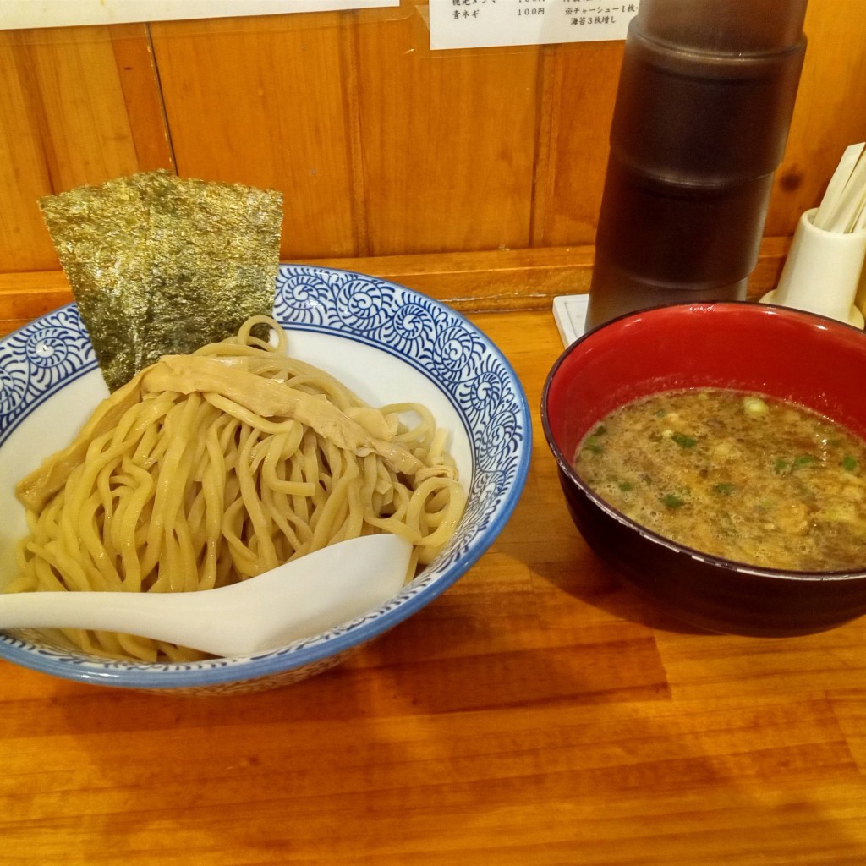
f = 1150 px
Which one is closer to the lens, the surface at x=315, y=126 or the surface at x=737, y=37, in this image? surface at x=737, y=37
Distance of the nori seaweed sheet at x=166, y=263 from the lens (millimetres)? 490
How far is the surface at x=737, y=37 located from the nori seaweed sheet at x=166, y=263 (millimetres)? 247
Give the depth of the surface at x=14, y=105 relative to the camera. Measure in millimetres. 510
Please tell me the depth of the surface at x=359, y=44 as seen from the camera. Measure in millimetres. 506
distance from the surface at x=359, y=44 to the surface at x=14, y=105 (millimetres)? 155
